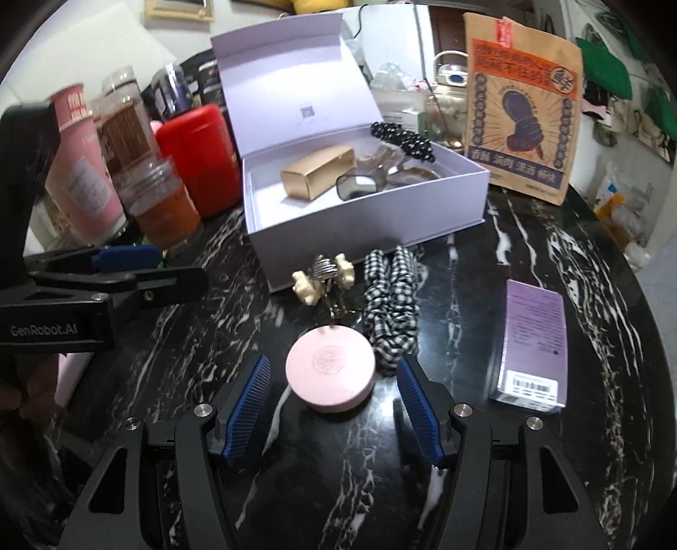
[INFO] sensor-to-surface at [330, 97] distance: 0.320 m
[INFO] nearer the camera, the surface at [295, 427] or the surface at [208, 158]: the surface at [295, 427]
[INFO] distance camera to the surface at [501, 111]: 0.208 m
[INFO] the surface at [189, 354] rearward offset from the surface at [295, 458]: 0.059 m
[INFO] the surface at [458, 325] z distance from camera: 0.163 m
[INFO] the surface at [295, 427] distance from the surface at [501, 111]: 0.374 m
